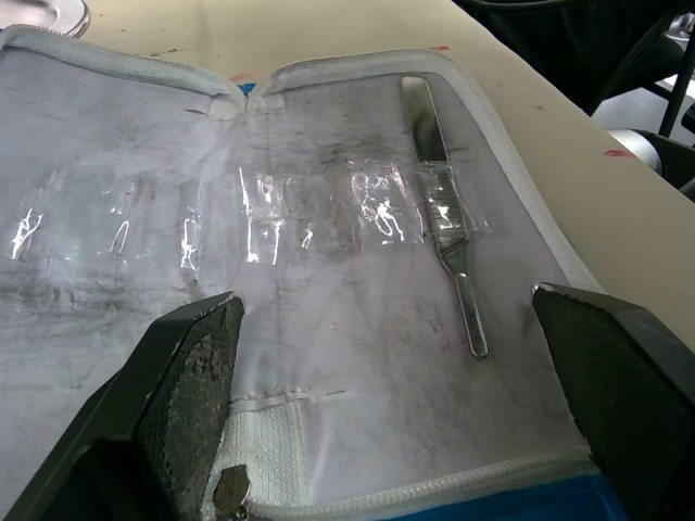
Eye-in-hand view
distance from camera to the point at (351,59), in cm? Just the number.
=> 15.5
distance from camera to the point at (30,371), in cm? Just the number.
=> 9.3
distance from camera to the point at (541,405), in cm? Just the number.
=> 8.7
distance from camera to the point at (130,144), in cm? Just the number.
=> 13.6
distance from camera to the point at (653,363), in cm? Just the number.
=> 6.2
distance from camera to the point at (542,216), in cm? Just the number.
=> 11.8
